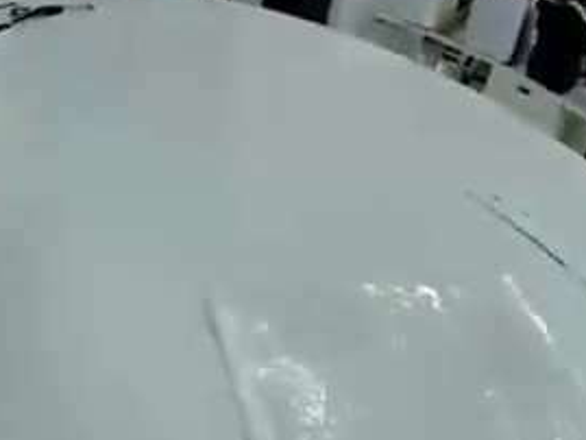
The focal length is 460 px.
Operator: Which of the spot at column 177, row 129 and the spot at column 536, row 432 is at the greater distance from the camera?
Robot: the spot at column 177, row 129
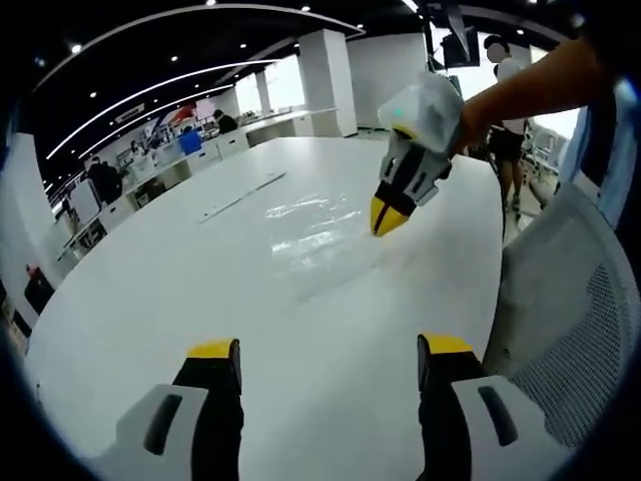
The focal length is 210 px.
Operator: Which of the spot at column 369, row 310 and the spot at column 246, row 400 is at the greater distance from the camera?
Robot: the spot at column 369, row 310
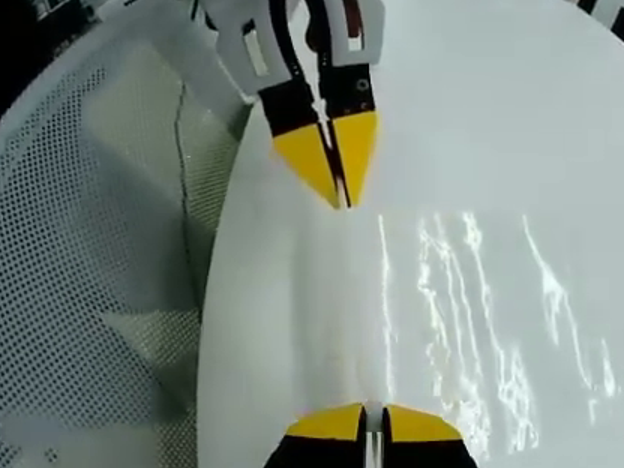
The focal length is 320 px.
Operator: Which of the spot at column 348, row 165 and the spot at column 300, row 227 is at the greater distance from the camera?
Robot: the spot at column 300, row 227
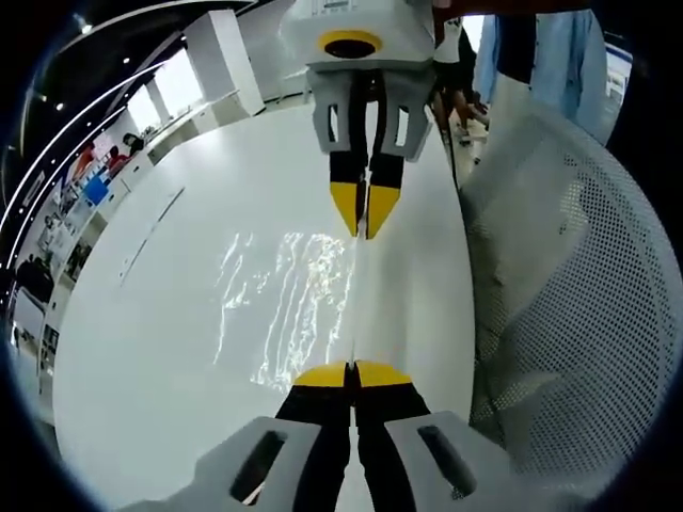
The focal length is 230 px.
Operator: Which of the spot at column 441, row 410 and the spot at column 355, row 290 is at the greater distance from the camera?
Robot: the spot at column 355, row 290
